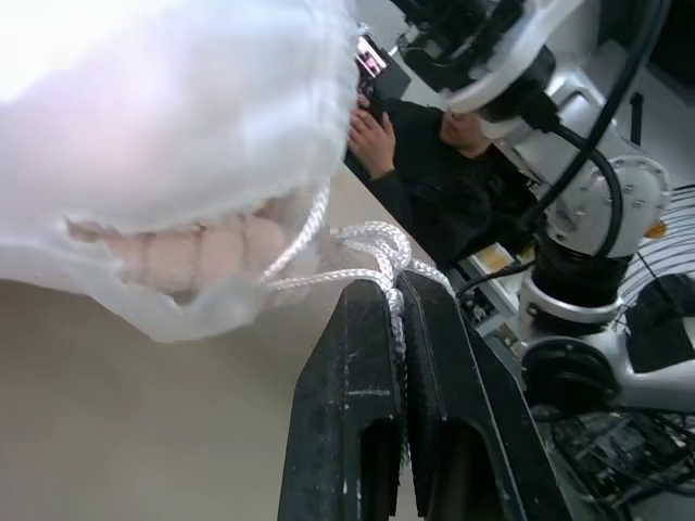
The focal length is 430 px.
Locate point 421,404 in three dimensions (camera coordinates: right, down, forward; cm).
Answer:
(1.1, 2.1, 6.2)

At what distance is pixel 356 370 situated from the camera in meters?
0.06

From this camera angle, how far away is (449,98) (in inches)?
8.34

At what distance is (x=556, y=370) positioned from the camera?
0.32 metres

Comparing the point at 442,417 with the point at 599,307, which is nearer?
the point at 442,417

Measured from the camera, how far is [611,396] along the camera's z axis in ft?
1.04

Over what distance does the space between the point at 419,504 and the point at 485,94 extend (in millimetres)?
192

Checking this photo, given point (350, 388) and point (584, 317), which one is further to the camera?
point (584, 317)

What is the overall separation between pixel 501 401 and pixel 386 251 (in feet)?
0.15

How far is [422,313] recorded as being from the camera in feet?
0.24

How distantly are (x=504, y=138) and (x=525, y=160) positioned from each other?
2.1 cm

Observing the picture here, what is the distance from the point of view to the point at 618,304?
0.31 m

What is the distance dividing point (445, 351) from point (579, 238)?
256 millimetres

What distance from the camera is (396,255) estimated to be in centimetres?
9.8

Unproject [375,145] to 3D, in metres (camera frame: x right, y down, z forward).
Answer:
(0.059, -0.250, 0.915)

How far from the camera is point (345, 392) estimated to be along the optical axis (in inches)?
2.39

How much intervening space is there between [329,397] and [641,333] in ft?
1.09

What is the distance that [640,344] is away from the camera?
311mm

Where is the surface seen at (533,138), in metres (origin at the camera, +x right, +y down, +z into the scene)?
(0.104, -0.070, 0.238)

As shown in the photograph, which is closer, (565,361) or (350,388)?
(350,388)

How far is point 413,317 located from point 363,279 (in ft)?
0.05
